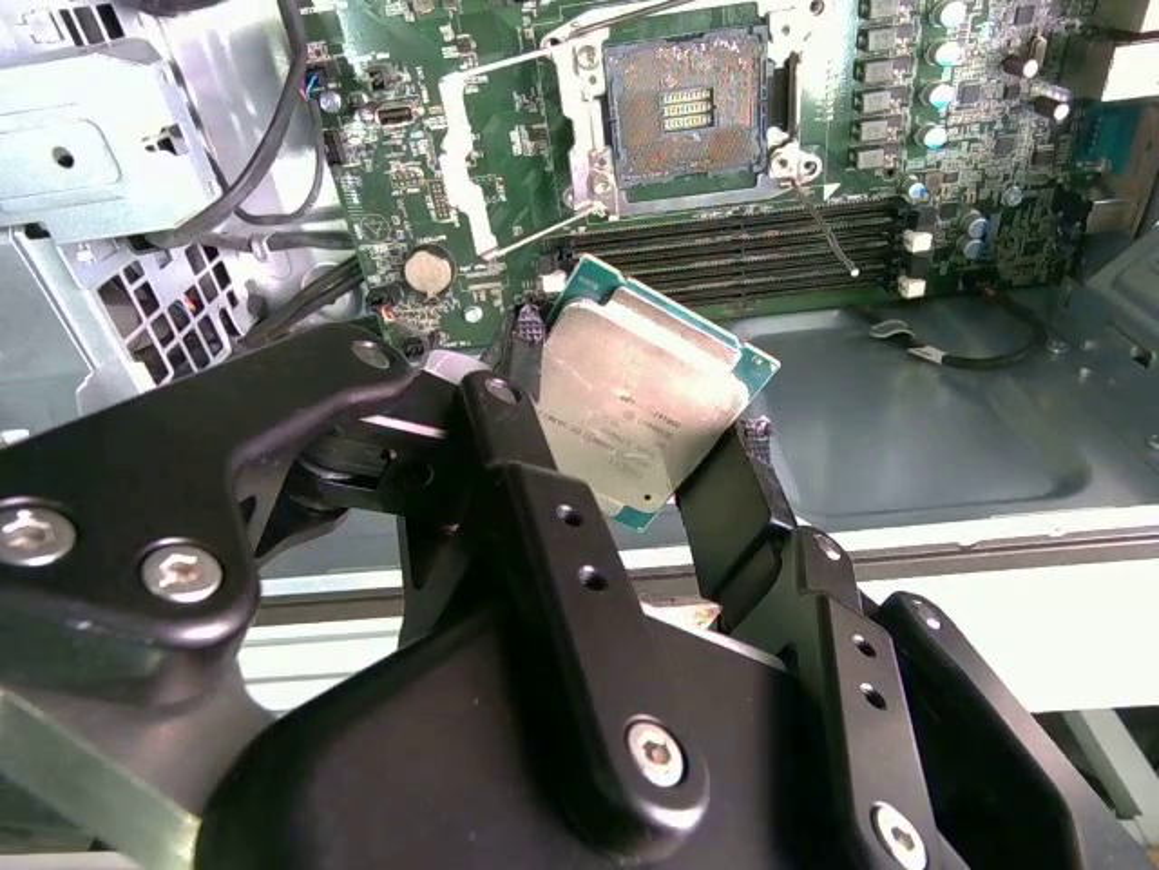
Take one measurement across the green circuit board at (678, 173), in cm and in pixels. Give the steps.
Physical size ≈ 29.9 cm
Endpoints: (334, 173), (1087, 173)
Size in the image = 1087 - 334 = 753 px
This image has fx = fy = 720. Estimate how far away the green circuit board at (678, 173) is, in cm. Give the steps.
Distance from the camera = focal length * physical size / size in the image = 720 * 29.9 / 753 = 28.6 cm
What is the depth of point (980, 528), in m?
0.194
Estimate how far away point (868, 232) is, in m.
0.296
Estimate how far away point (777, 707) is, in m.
0.086
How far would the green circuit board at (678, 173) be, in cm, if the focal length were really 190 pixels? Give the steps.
Distance from the camera = focal length * physical size / size in the image = 190 * 29.9 / 753 = 7.5 cm
